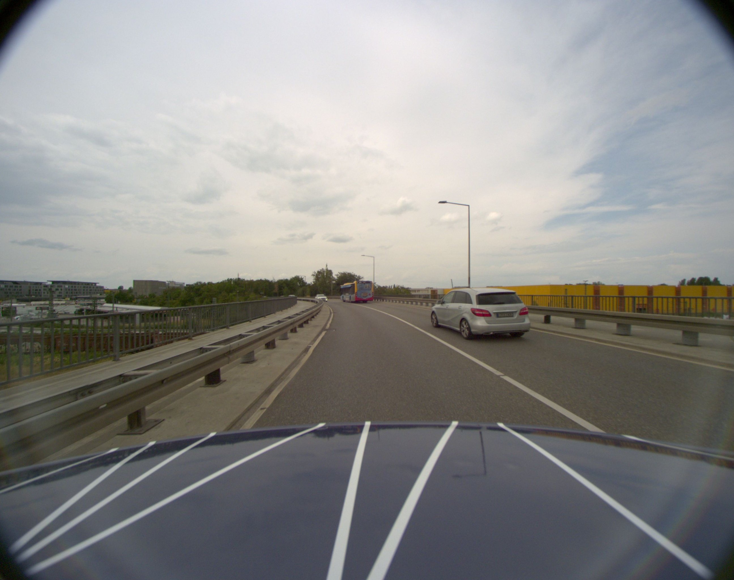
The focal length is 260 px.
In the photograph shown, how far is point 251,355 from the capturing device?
15.9ft

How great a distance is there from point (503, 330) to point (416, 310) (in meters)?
14.7

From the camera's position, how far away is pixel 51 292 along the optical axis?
5587 cm

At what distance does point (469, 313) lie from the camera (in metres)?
7.43

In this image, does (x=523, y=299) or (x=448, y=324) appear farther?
(x=448, y=324)

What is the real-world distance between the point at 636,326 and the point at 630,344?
1.55 feet

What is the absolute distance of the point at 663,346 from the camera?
6.11 metres

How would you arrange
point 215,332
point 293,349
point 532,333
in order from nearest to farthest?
point 532,333 → point 293,349 → point 215,332

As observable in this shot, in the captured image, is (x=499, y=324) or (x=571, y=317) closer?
(x=499, y=324)

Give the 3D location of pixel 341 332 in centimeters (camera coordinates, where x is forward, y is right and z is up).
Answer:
(1073, -112, -165)

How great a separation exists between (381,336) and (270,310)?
8999mm

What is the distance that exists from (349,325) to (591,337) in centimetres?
912

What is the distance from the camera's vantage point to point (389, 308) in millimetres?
24431

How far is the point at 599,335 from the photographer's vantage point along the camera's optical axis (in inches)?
306

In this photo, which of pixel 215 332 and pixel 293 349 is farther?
pixel 215 332

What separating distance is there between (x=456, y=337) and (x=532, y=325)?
296 cm

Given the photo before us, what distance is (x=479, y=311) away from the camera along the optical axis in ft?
22.5

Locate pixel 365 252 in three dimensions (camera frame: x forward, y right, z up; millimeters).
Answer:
(48128, -634, 7494)

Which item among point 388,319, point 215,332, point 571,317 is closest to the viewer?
point 571,317

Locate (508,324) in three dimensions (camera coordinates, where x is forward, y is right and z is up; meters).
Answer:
(6.14, 3.34, -0.75)

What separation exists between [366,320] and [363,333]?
510 cm

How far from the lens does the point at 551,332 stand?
6186mm

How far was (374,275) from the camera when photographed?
167ft
